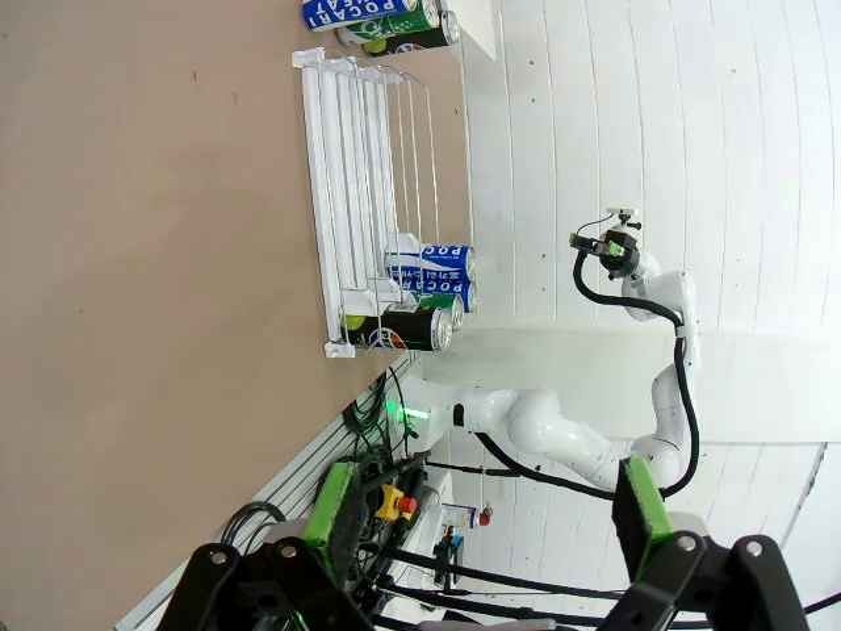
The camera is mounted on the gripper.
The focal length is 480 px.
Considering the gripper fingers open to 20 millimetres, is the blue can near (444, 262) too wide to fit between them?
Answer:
yes
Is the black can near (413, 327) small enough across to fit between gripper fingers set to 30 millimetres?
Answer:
no
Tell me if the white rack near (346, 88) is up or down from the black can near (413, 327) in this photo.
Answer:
up
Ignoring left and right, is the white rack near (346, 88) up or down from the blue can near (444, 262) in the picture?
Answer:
up
